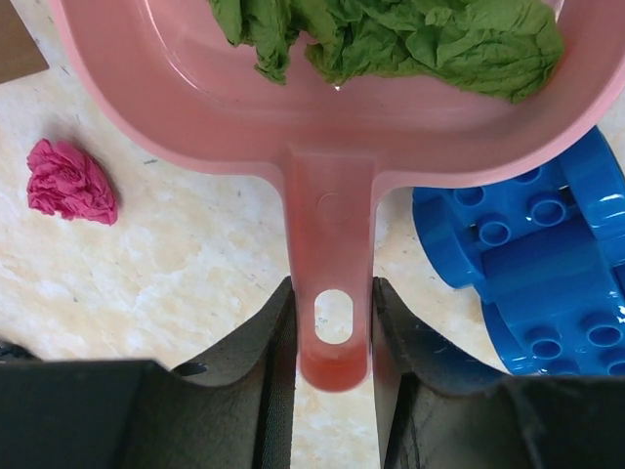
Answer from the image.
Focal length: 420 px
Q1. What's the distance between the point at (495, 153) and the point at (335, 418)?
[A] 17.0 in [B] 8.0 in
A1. B

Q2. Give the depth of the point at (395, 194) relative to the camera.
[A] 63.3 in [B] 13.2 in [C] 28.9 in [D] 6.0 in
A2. D

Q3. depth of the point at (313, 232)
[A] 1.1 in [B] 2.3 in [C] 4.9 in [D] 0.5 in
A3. C

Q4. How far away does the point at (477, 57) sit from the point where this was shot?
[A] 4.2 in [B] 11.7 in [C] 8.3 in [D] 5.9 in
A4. A

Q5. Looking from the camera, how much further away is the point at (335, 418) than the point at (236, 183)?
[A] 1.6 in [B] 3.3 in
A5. B

